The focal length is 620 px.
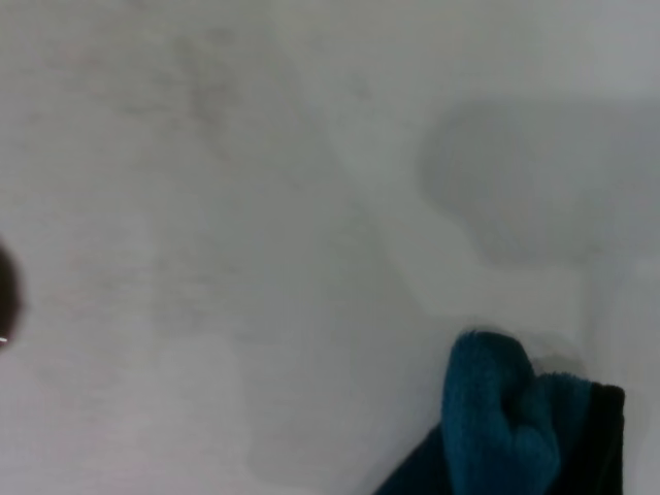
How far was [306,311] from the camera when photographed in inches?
7.86

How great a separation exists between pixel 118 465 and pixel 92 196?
8.3cm

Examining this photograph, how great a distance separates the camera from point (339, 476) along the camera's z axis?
20.0cm

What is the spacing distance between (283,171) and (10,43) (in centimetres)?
9.0

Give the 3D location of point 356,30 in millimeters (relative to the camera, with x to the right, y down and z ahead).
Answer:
(6, -71, 203)

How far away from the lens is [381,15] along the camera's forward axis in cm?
20.4

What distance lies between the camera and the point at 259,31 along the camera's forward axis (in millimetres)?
199

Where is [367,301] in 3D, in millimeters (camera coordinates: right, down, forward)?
(10, 17, 201)

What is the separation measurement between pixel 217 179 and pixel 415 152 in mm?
65

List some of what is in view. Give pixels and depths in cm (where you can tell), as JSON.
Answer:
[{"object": "rag", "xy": [495, 423]}, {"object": "stain", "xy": [5, 300], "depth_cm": 19.2}]

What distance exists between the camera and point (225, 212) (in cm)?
19.8

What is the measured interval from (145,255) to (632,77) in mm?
171

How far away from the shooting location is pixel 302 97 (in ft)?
0.659

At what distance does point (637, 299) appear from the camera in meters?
0.210

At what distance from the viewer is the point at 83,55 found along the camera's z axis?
19.4 centimetres
